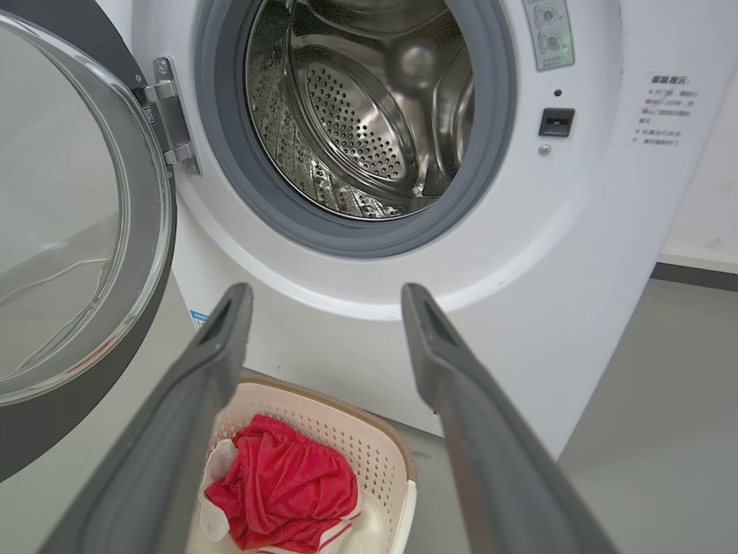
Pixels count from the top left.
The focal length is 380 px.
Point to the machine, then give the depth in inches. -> (x=583, y=231), 14 in
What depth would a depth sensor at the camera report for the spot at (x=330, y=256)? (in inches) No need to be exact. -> 19 in
